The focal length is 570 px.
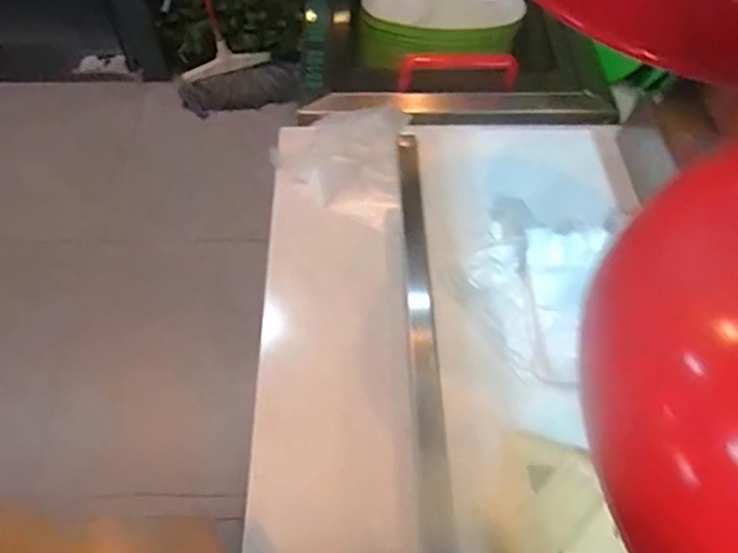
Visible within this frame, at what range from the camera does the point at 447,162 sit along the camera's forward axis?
848 mm

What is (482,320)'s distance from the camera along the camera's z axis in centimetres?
68.5

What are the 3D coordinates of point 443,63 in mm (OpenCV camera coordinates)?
(133, -383, 1026)

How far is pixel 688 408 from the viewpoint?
0.764 feet

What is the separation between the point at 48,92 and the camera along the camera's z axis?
200.1 cm

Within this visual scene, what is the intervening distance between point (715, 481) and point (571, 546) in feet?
1.201

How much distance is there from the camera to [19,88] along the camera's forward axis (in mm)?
1986

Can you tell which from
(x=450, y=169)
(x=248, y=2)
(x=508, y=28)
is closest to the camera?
(x=450, y=169)

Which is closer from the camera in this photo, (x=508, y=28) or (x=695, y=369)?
(x=695, y=369)

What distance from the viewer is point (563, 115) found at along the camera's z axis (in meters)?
1.043

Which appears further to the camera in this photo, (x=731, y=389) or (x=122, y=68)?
(x=122, y=68)

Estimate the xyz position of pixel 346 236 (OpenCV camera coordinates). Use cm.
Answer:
(-3.5, -6.2, 89.1)

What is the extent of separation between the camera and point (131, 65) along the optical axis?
7.168 ft

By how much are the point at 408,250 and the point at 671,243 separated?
540mm

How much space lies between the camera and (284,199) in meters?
0.911

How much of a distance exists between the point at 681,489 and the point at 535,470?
1.203 feet

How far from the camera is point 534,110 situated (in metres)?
1.046

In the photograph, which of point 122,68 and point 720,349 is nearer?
point 720,349

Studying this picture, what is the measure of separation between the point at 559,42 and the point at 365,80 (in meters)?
0.400

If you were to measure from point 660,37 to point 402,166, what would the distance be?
20.84 inches

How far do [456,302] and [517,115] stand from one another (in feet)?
1.627

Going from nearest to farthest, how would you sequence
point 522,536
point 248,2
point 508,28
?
1. point 522,536
2. point 508,28
3. point 248,2

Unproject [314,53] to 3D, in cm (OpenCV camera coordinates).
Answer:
(-10.6, -42.8, 109.6)
